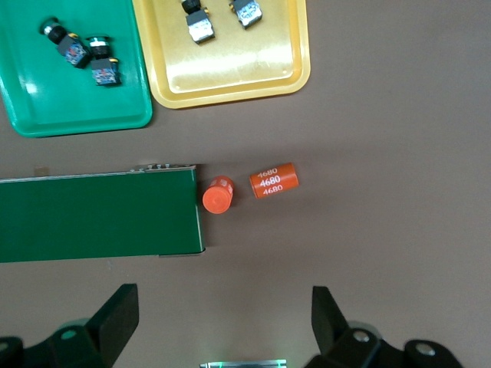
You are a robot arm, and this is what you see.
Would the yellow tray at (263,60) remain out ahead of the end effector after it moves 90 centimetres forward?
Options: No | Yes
No
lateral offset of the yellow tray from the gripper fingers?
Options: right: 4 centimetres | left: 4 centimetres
right: 4 centimetres
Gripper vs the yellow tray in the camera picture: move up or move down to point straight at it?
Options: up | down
up
